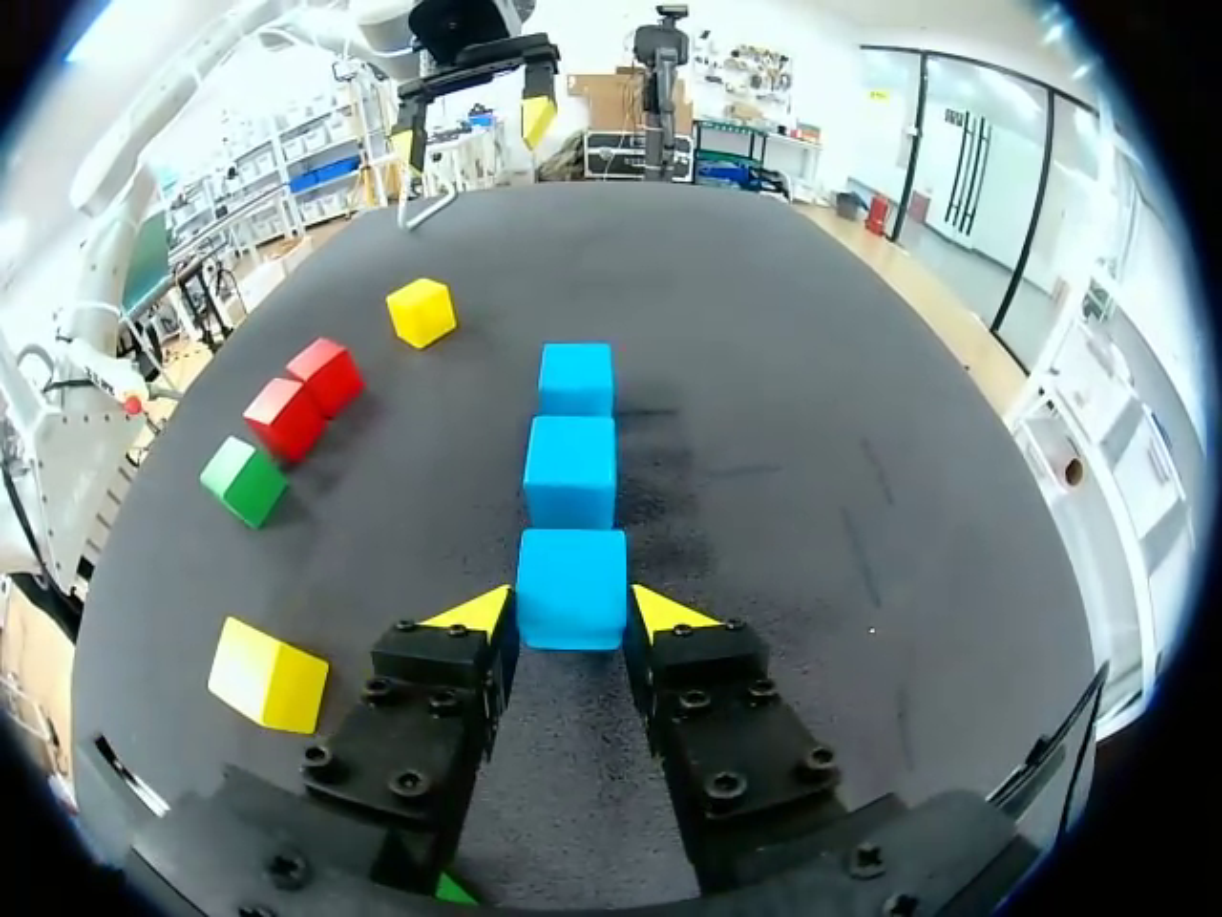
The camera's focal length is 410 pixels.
### The small matte blue cube — how wide is it in reality? Reply in plain English.
The small matte blue cube: about 3.1 cm.

### How far does the camera sit from the small matte blue cube? Reply in plain English.
Estimated at 10.4 cm.

